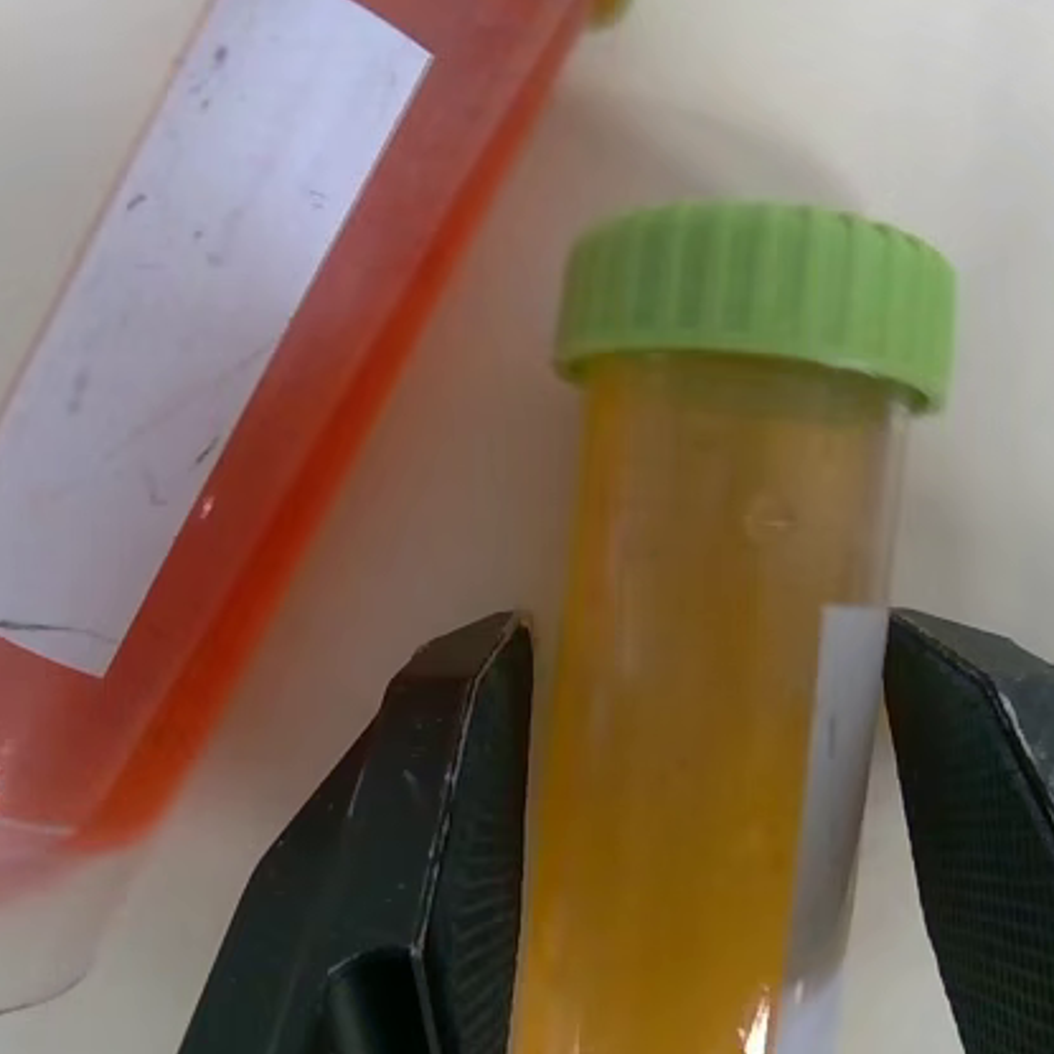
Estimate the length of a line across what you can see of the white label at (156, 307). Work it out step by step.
Physical span ≈ 1.7 cm
Endpoints: (79, 266), (265, 366)
Span in pixels = √((265 - 79)² + (366 - 266)²) = 211 px
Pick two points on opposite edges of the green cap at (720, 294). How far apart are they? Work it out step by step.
Physical span ≈ 3.5 cm
Endpoints: (566, 281), (953, 316)
Span in pixels = √((953 - 566)² + (316 - 281)²) = 389 px
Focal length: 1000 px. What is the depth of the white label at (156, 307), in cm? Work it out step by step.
Depth = focal length × physical span / span in pixels = 1000 × 1.7 / 211 = 8.1 cm
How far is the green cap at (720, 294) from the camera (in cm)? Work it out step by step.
Depth = focal length × physical span / span in pixels = 1000 × 3.5 / 389 = 9.0 cm
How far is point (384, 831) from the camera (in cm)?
6.7
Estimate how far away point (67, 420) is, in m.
0.078
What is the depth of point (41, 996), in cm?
9.5
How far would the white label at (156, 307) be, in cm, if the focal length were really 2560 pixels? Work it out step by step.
Depth = focal length × physical span / span in pixels = 2560 × 1.7 / 211 = 20.6 cm
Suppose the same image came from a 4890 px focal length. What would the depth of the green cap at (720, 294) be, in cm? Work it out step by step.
Depth = focal length × physical span / span in pixels = 4890 × 3.5 / 389 = 44.0 cm
